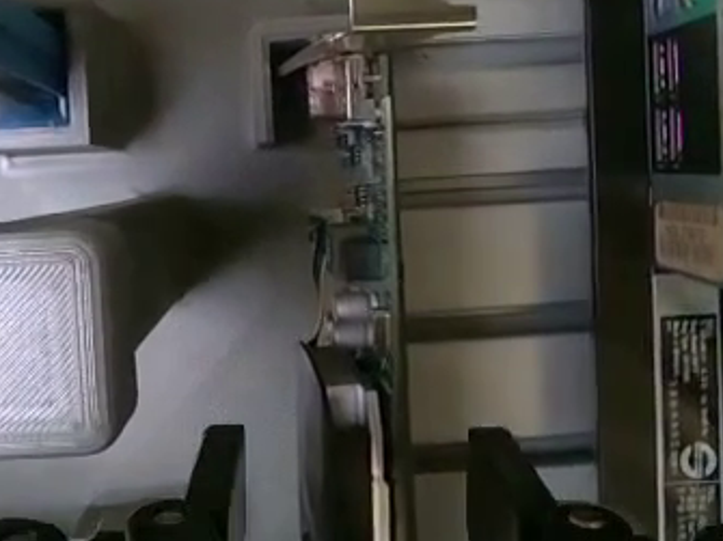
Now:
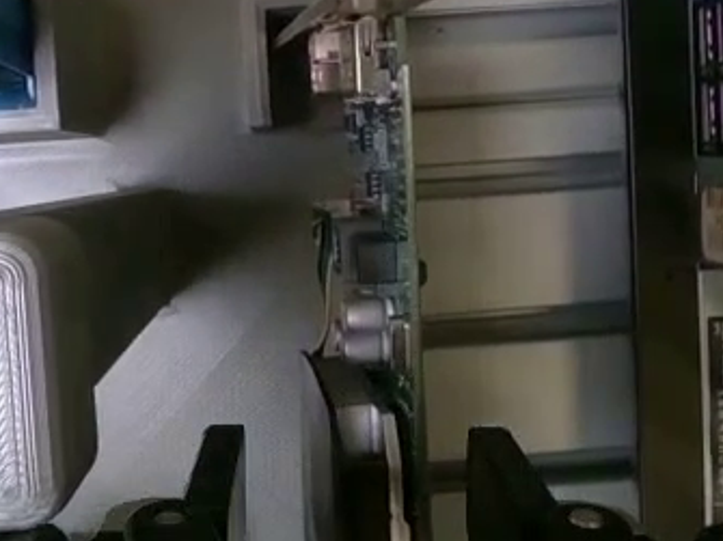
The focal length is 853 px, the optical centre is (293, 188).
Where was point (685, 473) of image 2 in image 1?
[639, 455]
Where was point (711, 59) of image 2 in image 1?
[663, 87]
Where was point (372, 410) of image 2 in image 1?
[358, 388]
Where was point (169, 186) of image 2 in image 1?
[182, 194]
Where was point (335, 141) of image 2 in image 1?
[329, 157]
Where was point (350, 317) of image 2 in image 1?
[339, 309]
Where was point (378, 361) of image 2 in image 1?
[363, 346]
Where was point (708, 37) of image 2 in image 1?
[661, 68]
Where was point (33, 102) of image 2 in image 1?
[66, 120]
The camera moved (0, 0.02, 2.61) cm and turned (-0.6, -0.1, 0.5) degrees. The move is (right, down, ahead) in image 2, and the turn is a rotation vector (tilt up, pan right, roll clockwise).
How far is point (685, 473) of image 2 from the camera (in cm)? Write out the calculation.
In image 1: (639, 455)
Lens distortion: small
Without the rotation = (639, 455) rotated by (0.6, 0.1, -0.5) degrees = (642, 442)
Shift in x = 642 − 685 = -43 px
Pixels from centre = 642 − 293 = 349 px
Depth = (focal length × move right − pixels from centre × move ahead) / shift = (853 × 0 − 349 × 2.61) / (-43) = (0 − 910.89) / (-43) = -910.89 / (-43) = 21.2 cm
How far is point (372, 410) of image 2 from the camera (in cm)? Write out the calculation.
In image 1: (358, 388)
Lens distortion: small
Without the rotation = (358, 388) rotated by (0.6, 0.1, -0.5) degrees = (361, 378)
Shift in y = 378 − 410 = -32 px
Pixels from centre = 378 − 188 = 190 px
Depth = (focal length × move down − pixels from centre × move ahead) / shift = (853 × 0.02 − 190 × 2.61) / (-32) = (17.06 − 495.9) / (-32) = -478.84 / (-32) = 15.0 cm
